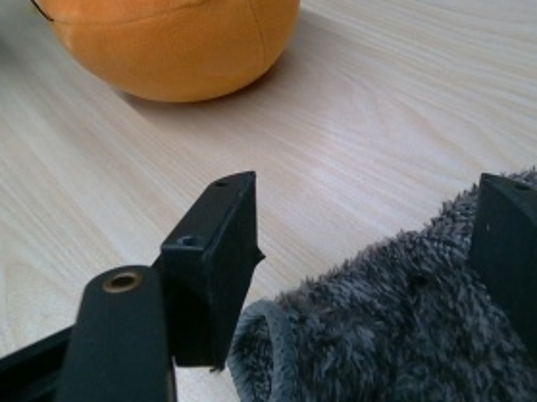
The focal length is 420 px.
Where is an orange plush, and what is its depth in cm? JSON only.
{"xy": [170, 12], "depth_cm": 18.1}
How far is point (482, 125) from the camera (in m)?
0.208
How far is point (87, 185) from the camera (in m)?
0.213
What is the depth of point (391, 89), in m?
0.234
